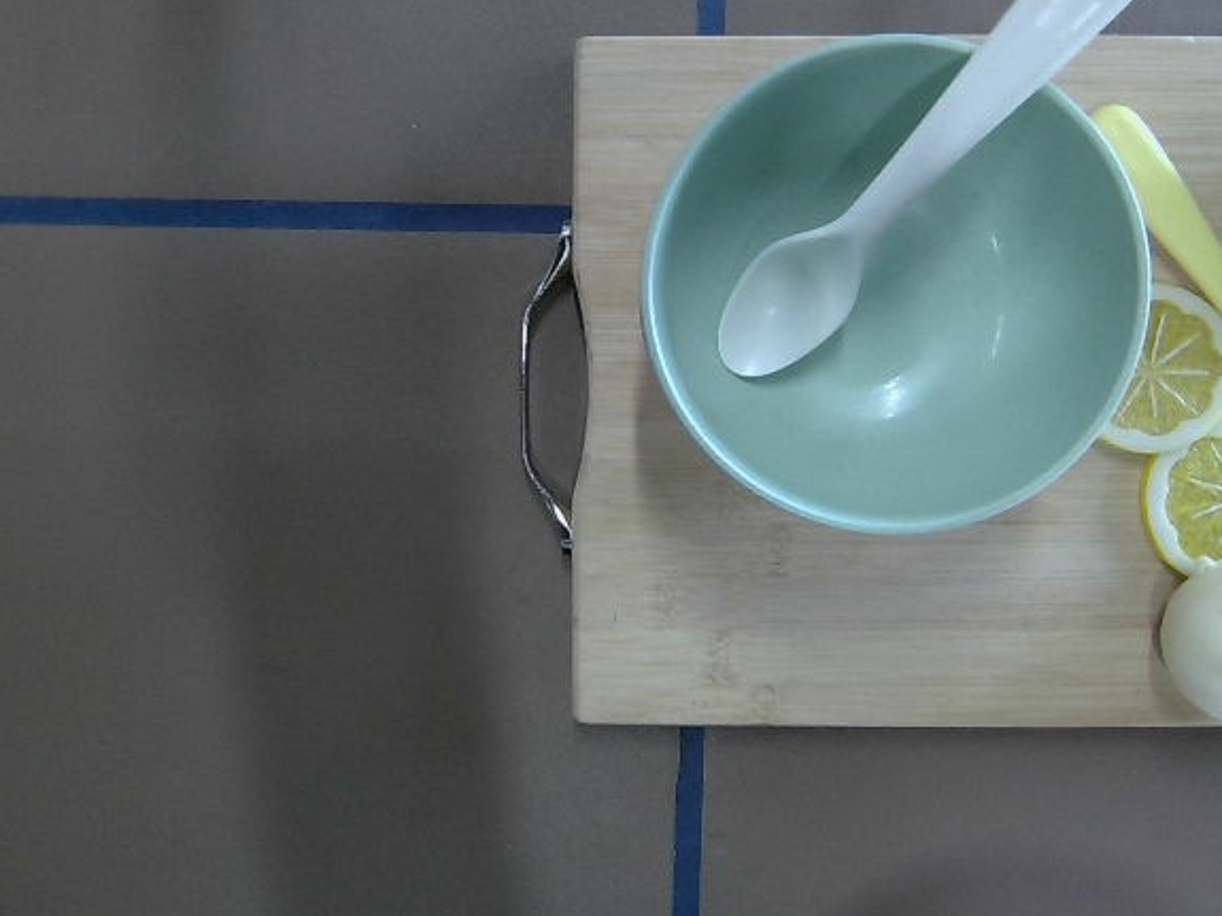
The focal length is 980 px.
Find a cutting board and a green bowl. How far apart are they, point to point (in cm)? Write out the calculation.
Cutting board: pixel (727, 608), depth ~ 34.4 cm
Green bowl: pixel (982, 358), depth ~ 30.4 cm
Gap in the image plane ~ 11.3 cm
Depth gap = 34.4 - 30.4 = 4.0 cm
Straight-line distance = sqrt(gap in the image plane**2 + depth gap**2) = sqrt(11.3**2 + 4.0**2) = 12.0 cm
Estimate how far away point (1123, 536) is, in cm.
34.1
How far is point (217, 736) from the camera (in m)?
0.362
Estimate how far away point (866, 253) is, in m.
0.288
